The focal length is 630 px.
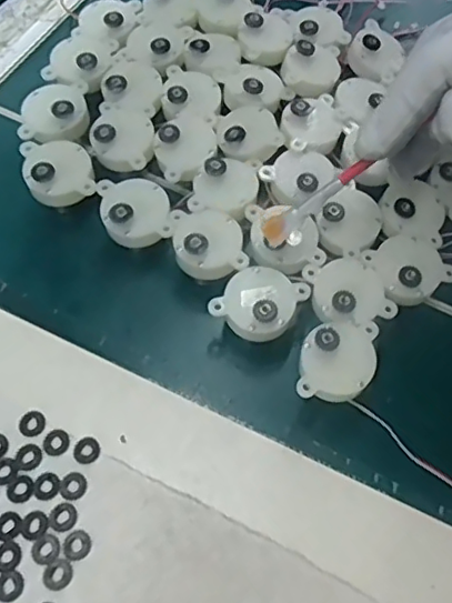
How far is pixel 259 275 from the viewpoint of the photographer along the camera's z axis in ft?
0.948

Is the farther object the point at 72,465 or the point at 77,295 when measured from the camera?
the point at 77,295

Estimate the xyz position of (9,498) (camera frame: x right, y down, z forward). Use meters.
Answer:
(-0.086, 0.077, 0.275)

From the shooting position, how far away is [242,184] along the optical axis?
1.018 ft

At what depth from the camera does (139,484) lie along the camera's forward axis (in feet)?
0.906

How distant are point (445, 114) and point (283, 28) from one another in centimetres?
15.1

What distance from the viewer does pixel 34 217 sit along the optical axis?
13.08 inches

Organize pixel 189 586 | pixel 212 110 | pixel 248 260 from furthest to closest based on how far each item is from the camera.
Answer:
1. pixel 212 110
2. pixel 248 260
3. pixel 189 586

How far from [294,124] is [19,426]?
19.4 centimetres

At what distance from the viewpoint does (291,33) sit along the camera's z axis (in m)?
0.351

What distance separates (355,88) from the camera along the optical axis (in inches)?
13.23

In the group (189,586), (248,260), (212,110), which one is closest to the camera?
(189,586)

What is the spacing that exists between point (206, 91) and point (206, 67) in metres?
0.017

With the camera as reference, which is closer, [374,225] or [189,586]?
[189,586]

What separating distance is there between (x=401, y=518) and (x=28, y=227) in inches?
8.82

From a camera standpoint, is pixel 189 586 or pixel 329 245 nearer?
pixel 189 586

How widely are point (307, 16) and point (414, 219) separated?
14.6cm

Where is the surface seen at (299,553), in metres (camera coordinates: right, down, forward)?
(0.030, 0.099, 0.264)

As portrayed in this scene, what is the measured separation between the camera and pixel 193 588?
262 mm

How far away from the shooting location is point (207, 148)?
0.318 m

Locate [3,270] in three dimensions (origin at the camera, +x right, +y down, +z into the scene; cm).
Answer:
(-10.7, -1.6, 31.8)

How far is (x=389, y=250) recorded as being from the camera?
29.6 centimetres

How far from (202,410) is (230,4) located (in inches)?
9.21
